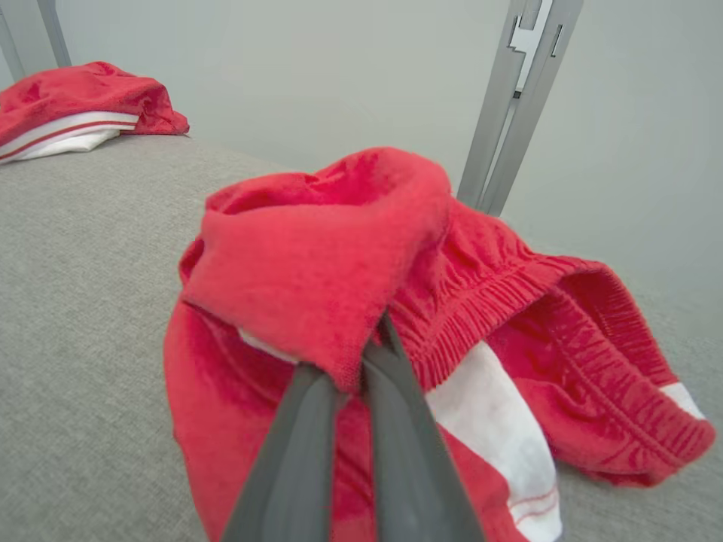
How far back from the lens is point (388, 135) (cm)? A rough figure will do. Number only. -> 61
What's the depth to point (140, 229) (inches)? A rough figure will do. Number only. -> 9
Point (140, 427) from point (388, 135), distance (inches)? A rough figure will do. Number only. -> 22
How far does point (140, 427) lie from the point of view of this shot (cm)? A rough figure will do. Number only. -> 14
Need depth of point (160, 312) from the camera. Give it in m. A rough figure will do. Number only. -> 0.19
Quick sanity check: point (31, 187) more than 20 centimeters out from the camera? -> yes
